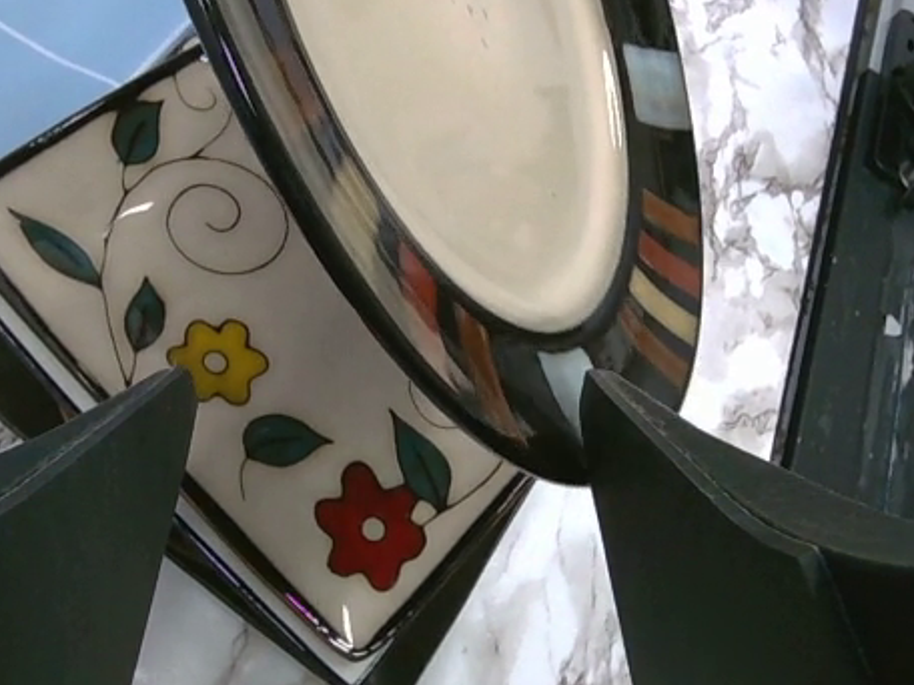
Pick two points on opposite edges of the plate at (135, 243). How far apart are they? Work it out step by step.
Real span ≈ 21.4 cm
Edge pixels: (50, 130), (416, 610)
Span in pixels = √((416 - 50)² + (610 - 130)²) = 604 px
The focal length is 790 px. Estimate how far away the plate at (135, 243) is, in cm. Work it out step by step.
Depth = focal length × real span / span in pixels = 790 × 21.4 / 604 = 28.0 cm
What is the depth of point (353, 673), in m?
0.255
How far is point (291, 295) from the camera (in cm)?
30.3
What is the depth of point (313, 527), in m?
0.270
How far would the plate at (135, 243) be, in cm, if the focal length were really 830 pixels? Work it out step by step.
Depth = focal length × real span / span in pixels = 830 × 21.4 / 604 = 29.4 cm
